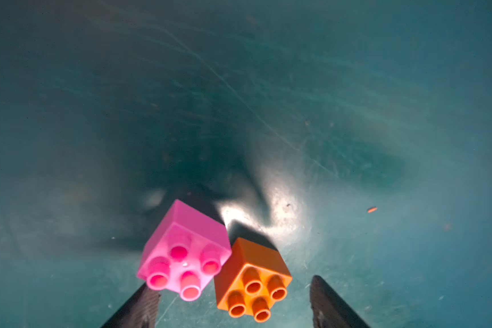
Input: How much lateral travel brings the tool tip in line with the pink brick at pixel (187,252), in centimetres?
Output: 1.8 centimeters to the left
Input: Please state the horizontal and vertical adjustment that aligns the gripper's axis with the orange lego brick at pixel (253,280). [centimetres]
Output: 0.9 centimeters to the right, 0.2 centimeters down
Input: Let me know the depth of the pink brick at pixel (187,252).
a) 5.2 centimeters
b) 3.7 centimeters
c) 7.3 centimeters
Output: c
